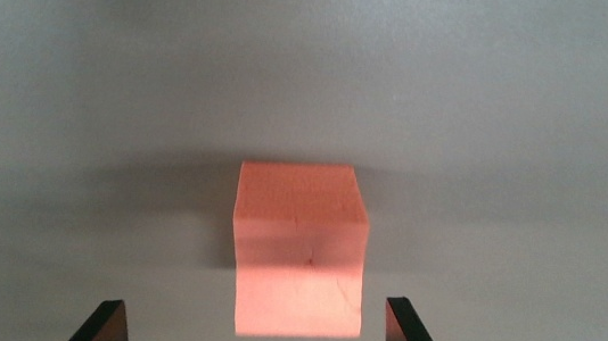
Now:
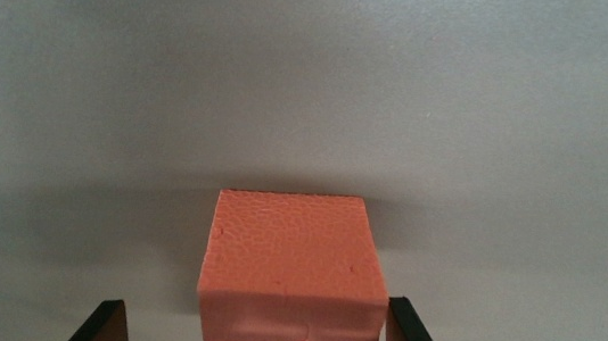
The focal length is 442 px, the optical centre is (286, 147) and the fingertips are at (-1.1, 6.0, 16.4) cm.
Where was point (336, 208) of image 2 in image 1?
[332, 172]
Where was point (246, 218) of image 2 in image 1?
[264, 179]
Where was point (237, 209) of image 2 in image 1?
[257, 173]
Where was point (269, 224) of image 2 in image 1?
[281, 182]
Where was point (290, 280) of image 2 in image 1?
[298, 215]
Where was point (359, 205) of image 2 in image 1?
[349, 170]
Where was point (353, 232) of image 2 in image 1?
[345, 186]
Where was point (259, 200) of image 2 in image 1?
[273, 167]
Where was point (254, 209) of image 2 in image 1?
[270, 173]
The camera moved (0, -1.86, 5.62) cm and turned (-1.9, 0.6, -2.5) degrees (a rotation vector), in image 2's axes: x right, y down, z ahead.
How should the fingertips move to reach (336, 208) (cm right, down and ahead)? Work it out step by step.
Match in image 1: (332, 172)
Lens distortion: small
Without the rotation = (332, 172) rotated by (1.9, -0.6, 2.5) degrees = (326, 159)
Disparity in y = 159 − 208 = -49 px
Pixels from centre = 159 − 147 = 12 px
Depth = (focal length × move down − pixels from centre × move ahead) / disparity = (442 × (-1.86) − 12 × 5.62) / (-49) = (-822.12 − 67.44) / (-49) = -889.56 / (-49) = 18.2 cm
Right of the camera = (x − centre x) × depth / focal length = (336 − 286) × 18.2 / 442 = 2.1 cm
Down from the camera = (y − centre y) × depth / focal length = (208 − 147) × 18.2 / 442 = 2.5 cm
From the fingertips = (right, down, depth) − fingertips = (2.1, 2.5, 18.2) − (-1.1, 6.0, 16.4) = (3.2, -3.5, 1.8) cm
Between the fingers? no
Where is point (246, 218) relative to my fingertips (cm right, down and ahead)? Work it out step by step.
Match in image 1: (264, 179)
Lens distortion: small
Without the rotation = (264, 179) rotated by (1.9, -0.6, 2.5) degrees = (258, 163)
Disparity in y = 163 − 218 = -55 px
Pixels from centre = 163 − 147 = 16 px
Depth = (focal length × move down − pixels from centre × move ahead) / disparity = (442 × (-1.86) − 16 × 5.62) / (-55) = (-822.12 − 89.92) / (-55) = -912.04 / (-55) = 16.6 cm
Right of the camera = (x − centre x) × depth / focal length = (246 − 286) × 16.6 / 442 = -1.5 cm
Down from the camera = (y − centre y) × depth / focal length = (218 − 147) × 16.6 / 442 = 2.7 cm
From the fingertips = (right, down, depth) − fingertips = (-1.5, 2.7, 16.6) − (-1.1, 6.0, 16.4) = (-0.4, -3.3, 0.2) cm
Between the fingers? no
